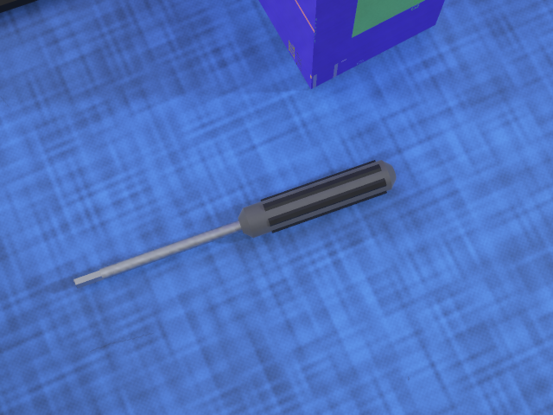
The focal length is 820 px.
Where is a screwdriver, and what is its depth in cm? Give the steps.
Pixel: (273, 213)
Opposite edges: (74, 283), (394, 171)
Size in the image = √((394 - 74)² + (283 - 171)²) = 339 px
Physical size ≈ 12.2 cm
Distance = focal length × physical size / size in the image = 820 × 12.2 / 339 = 29.5 cm
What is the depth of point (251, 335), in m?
0.30
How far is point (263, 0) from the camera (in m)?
0.32
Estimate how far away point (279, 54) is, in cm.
32.2
